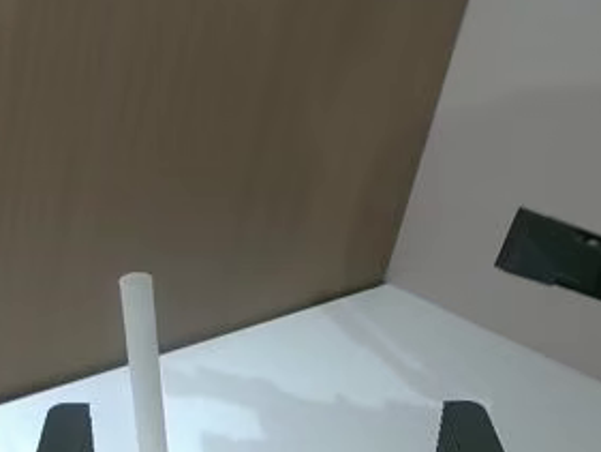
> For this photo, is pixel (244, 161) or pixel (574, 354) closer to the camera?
pixel (244, 161)
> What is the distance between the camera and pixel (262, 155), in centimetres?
64.1 centimetres
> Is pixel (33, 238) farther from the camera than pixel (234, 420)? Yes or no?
no
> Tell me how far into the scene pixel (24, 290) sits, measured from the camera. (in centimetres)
49.3 centimetres
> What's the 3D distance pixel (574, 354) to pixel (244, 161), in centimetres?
38.5 centimetres
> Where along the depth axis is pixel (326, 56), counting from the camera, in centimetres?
65.8 centimetres
